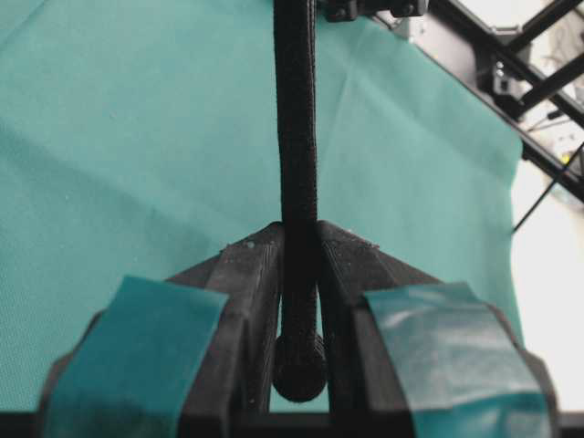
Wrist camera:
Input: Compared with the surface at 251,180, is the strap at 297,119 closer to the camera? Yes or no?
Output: Yes
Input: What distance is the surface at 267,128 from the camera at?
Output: 45.8 centimetres.
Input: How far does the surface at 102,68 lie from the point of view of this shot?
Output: Approximately 39.2 centimetres.
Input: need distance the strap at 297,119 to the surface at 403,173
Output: approx 39.6 centimetres
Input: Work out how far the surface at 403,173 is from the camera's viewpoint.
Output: I'd say 53.2 centimetres.
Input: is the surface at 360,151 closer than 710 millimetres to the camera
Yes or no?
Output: Yes
